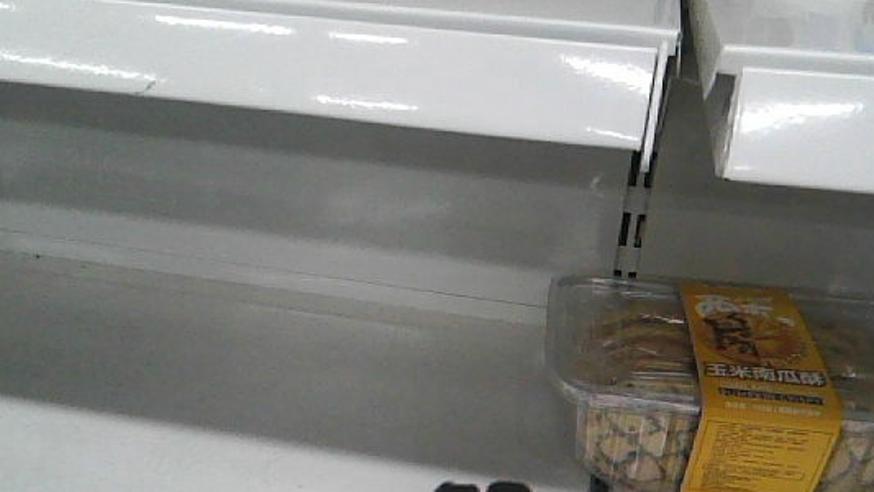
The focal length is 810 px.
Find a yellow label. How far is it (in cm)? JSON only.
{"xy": [771, 415], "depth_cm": 43.5}
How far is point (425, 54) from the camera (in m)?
0.243
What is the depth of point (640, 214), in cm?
62.2
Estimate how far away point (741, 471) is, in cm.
46.4
